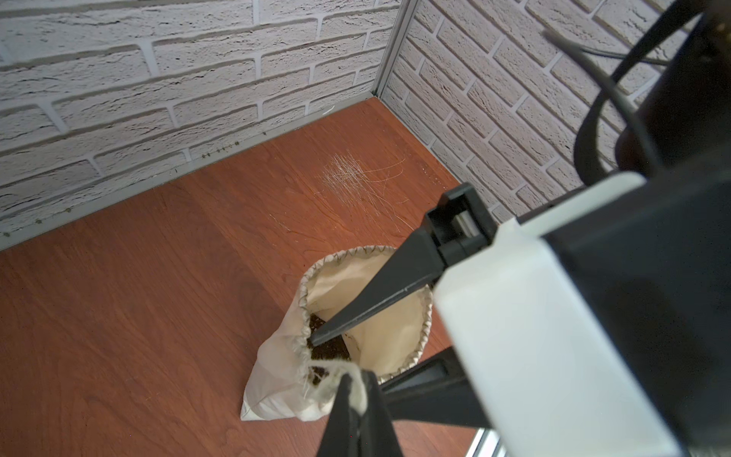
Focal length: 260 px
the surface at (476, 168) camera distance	75.2 cm
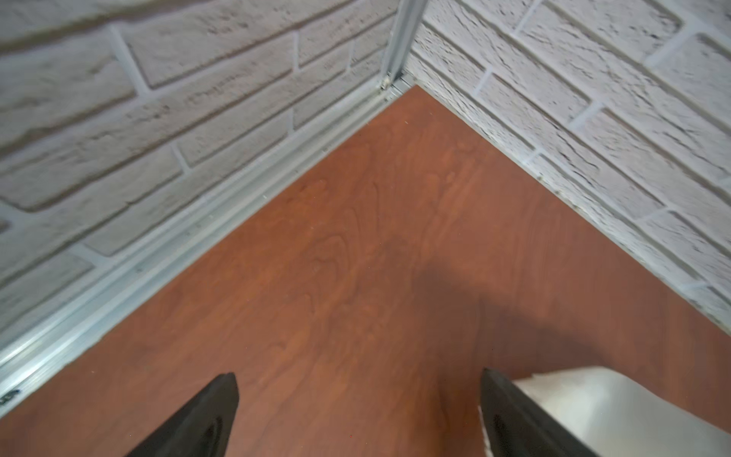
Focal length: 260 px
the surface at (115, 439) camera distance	19.4 cm
